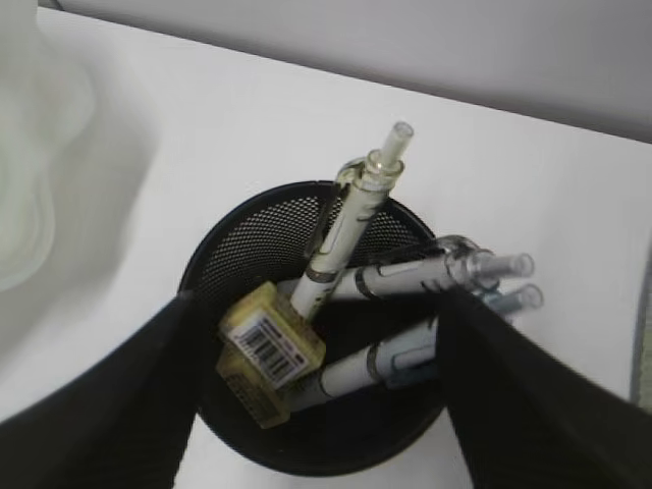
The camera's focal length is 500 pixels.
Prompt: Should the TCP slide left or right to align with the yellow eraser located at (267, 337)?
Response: Confirmed: left.

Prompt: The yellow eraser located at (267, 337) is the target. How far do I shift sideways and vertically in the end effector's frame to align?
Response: Move 1.8 cm to the left and 2.9 cm down.

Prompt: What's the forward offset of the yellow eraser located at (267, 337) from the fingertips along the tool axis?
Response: Approximately 3.7 cm.

